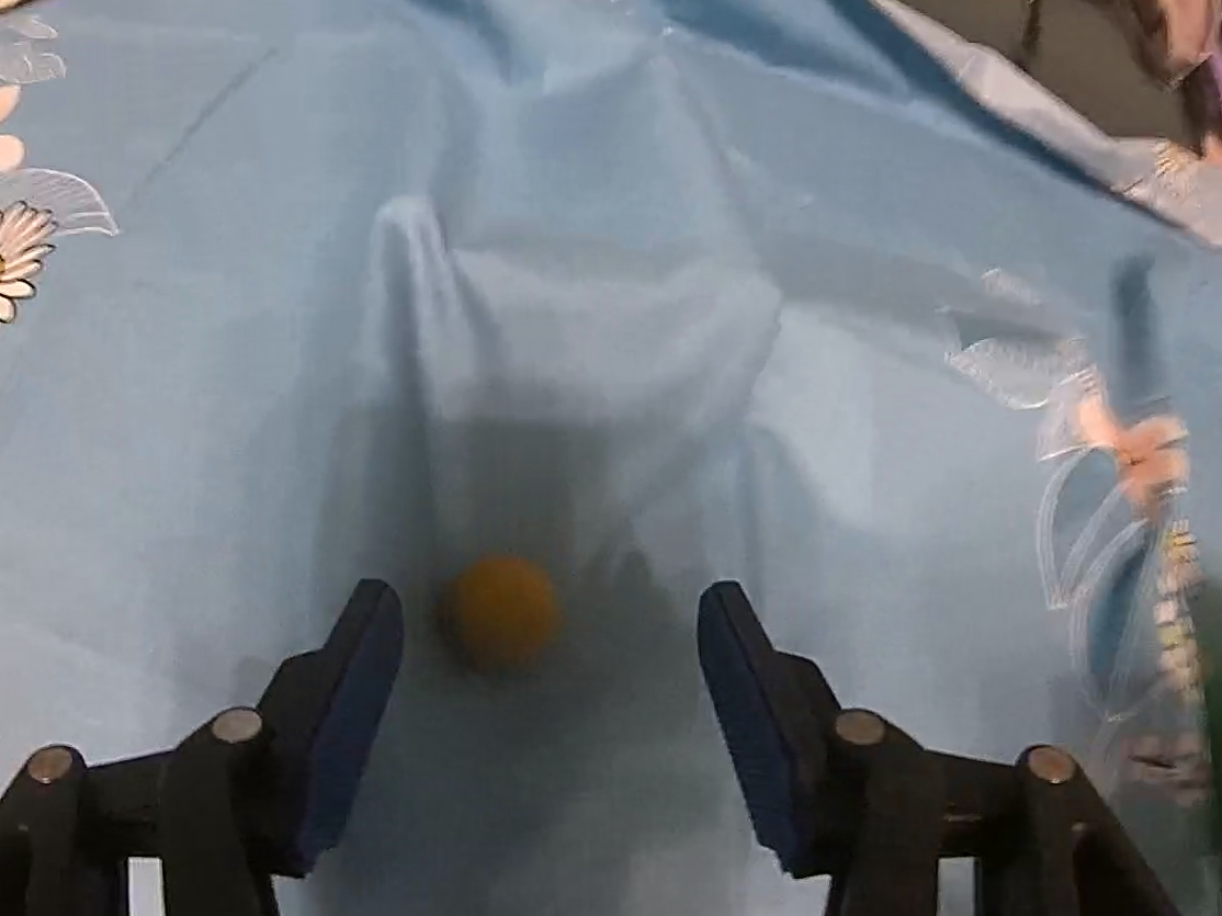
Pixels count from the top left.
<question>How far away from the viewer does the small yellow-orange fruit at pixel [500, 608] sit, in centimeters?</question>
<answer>Approximately 13.8 centimeters.</answer>
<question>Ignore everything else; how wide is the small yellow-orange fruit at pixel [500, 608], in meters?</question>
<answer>Approximately 0.026 meters.</answer>
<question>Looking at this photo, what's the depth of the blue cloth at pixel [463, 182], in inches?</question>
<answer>Approximately 8.1 inches.</answer>
